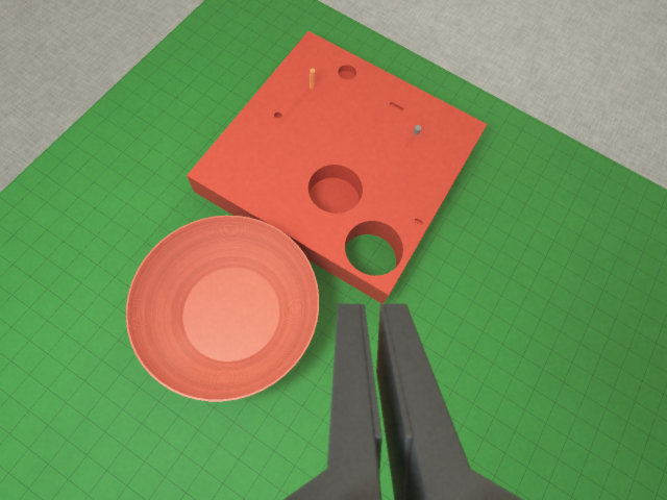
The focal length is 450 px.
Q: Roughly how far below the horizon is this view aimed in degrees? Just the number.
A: 69
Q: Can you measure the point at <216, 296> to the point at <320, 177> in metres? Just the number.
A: 0.152
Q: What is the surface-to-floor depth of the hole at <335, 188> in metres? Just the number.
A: 0.025
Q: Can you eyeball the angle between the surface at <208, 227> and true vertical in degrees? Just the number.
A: 27
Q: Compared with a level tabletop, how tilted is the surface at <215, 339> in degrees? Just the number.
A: 0
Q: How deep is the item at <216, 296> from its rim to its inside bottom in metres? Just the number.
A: 0.041
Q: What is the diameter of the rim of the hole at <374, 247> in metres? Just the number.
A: 0.053
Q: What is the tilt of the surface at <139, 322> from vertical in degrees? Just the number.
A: 31
